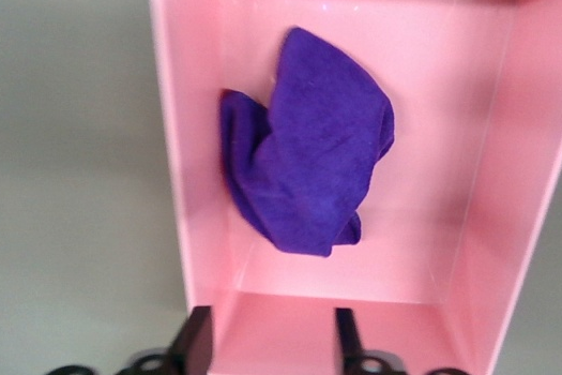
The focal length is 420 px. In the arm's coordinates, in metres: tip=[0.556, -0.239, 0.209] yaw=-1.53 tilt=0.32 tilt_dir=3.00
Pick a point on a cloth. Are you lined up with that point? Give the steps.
Cloth: at (312, 156)
Spot straight below the gripper: (298, 175)
Error right in the picture ≈ 0.009 m
Error up in the picture ≈ 0.012 m
Picture right, in the arm's axes = (cos(yaw), sin(yaw)) = (cos(-1.53), sin(-1.53)) = (0.041, -0.999)
Picture up, in the arm's axes = (-sin(yaw), cos(yaw)) = (0.999, 0.041)
Move = error right * picture right + error up * picture up = 0.009 * (0.041, -0.999) + 0.012 * (0.999, 0.041) = (0.012, -0.008) m
New position = tip + move = (0.556, -0.239) + (0.012, -0.008) = (0.568, -0.247) m
Distance to move = sqrt(0.012^2 + (-0.008)^2) = 0.014 m
Lined up (within 0.02 m)? 0.014 < 0.02, so yes
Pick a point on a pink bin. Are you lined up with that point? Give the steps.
Pink bin: at (557, 136)
Spot straight below the gripper: (298, 175)
Error right in the picture ≈ 0.162 m
Error up in the picture ≈ 0.039 m
Picture right, in the arm's axes = (cos(yaw), sin(yaw)) = (cos(-1.53), sin(-1.53)) = (0.041, -0.999)
Picture up, in the arm's axes = (-sin(yaw), cos(yaw)) = (0.999, 0.041)
Move = error right * picture right + error up * picture up = 0.162 * (0.041, -0.999) + 0.039 * (0.999, 0.041) = (0.046, -0.160) m
New position = tip + move = (0.556, -0.239) + (0.046, -0.160) = (0.602, -0.399) m
Distance to move = sqrt(0.046^2 + (-0.160)^2) = 0.166 m
Lined up (within 0.02 m)? 0.166 >= 0.02, so no
